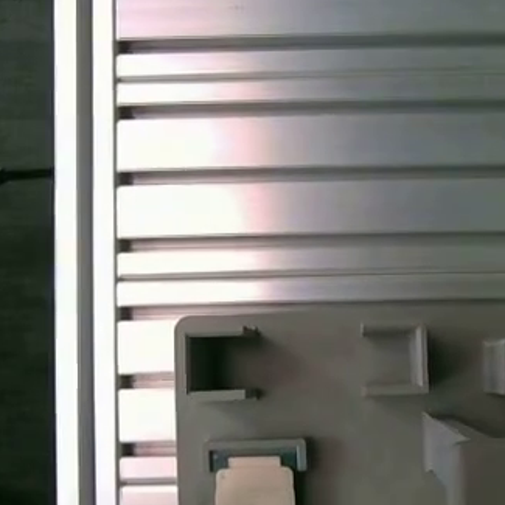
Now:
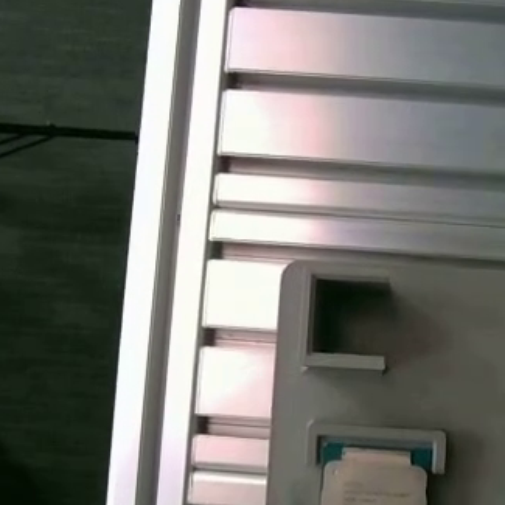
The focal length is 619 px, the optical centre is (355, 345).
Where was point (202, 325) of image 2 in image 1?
[118, 373]
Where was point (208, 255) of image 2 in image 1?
[118, 318]
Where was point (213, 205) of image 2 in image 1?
[118, 279]
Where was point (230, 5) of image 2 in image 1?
[117, 118]
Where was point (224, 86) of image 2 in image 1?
[118, 183]
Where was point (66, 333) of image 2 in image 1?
[37, 362]
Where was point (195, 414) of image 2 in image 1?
[119, 442]
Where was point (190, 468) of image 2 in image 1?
[119, 484]
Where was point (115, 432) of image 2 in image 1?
[59, 462]
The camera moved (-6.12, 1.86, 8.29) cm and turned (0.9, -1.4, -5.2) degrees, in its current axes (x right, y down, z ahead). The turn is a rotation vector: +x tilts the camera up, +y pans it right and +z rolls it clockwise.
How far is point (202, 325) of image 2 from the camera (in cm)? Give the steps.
Same point in image 1: (118, 373)
Lens distortion: small
With the camera's turn undone = (118, 373) rotated by (-0.9, 1.4, 5.2) degrees = (133, 362)
Parallax in x = 133 − 202 = -69 px
Pixels from centre = 133 − 355 = -222 px
Depth = (focal length × move right − pixels from centre × move ahead) / parallax = (619 × (-6.12) − (-222) × 8.29) / (-69) = (-3788.28 − (-1840.38)) / (-69) = -1947.9 / (-69) = 28.2 cm
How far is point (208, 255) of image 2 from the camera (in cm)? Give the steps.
Same point in image 1: (118, 318)
Lens distortion: small
With the camera's turn undone = (118, 318) rotated by (-0.9, 1.4, 5.2) degrees = (138, 307)
Parallax in x = 138 − 208 = -70 px
Pixels from centre = 138 − 355 = -217 px
Depth = (focal length × move right − pixels from centre × move ahead) / parallax = (619 × (-6.12) − (-217) × 8.29) / (-70) = (-3788.28 − (-1798.93)) / (-70) = -1989.35 / (-70) = 28.4 cm
